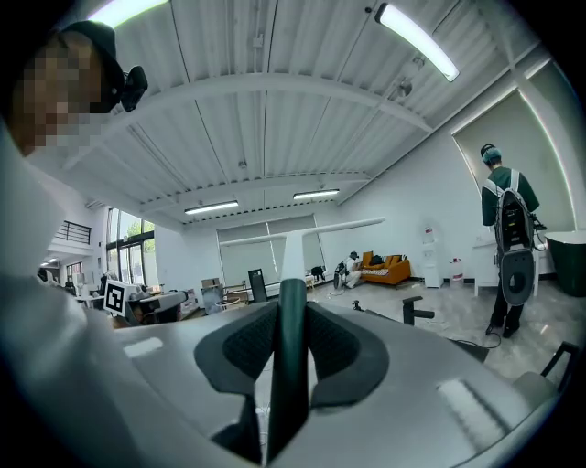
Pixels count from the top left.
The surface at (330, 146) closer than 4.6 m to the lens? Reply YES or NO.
YES
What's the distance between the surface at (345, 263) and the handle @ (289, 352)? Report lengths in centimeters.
408.0 cm
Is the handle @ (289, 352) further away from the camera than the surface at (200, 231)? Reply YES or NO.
NO
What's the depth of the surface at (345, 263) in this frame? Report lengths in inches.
148.9 in
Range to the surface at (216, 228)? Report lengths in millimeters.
4483 mm
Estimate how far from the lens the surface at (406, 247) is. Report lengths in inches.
109.8 in
